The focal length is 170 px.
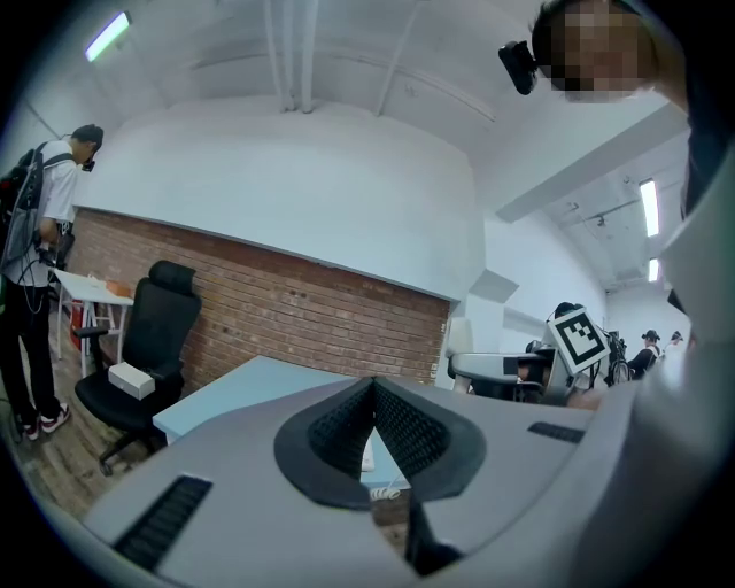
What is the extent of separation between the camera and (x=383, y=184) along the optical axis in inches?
46.16

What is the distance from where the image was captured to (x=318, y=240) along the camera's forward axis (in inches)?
39.86

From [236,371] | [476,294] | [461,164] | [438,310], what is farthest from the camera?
[461,164]

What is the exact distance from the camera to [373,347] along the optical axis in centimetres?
113.8

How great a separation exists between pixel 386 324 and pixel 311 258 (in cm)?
65.5

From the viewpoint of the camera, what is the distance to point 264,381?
25.80 inches

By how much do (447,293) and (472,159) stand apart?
64.55 inches

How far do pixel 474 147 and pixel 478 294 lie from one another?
169.8 cm

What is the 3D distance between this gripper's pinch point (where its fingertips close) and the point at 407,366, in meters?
1.194

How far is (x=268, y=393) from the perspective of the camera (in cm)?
57.5

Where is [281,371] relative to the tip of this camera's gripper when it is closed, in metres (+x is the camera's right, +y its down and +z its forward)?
(-0.488, 0.380, 0.727)

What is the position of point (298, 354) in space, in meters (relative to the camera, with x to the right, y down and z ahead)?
(-0.458, 0.396, 1.020)

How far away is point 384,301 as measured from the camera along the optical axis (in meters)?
1.198

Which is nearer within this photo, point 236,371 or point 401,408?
point 401,408

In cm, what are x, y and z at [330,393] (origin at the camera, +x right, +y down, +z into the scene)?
(-2.2, 5.6, 8.6)

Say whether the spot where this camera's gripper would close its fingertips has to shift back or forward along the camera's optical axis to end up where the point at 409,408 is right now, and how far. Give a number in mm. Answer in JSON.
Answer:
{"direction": "back", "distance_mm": 37}

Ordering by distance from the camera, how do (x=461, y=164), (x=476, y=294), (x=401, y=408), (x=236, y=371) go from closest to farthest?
1. (x=401, y=408)
2. (x=236, y=371)
3. (x=476, y=294)
4. (x=461, y=164)

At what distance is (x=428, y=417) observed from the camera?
61 mm

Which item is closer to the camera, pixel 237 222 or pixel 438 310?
pixel 237 222

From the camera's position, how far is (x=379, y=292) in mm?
1199

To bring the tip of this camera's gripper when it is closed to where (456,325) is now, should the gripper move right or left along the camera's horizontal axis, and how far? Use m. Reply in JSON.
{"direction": "right", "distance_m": 0.116}

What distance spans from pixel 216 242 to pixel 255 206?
1.337 ft

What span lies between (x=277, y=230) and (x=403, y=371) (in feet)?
4.145

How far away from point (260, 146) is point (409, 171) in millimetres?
1230

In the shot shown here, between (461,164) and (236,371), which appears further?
(461,164)

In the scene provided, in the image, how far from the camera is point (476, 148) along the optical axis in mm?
1420

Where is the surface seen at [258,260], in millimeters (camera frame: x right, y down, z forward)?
(-745, -214, 1038)
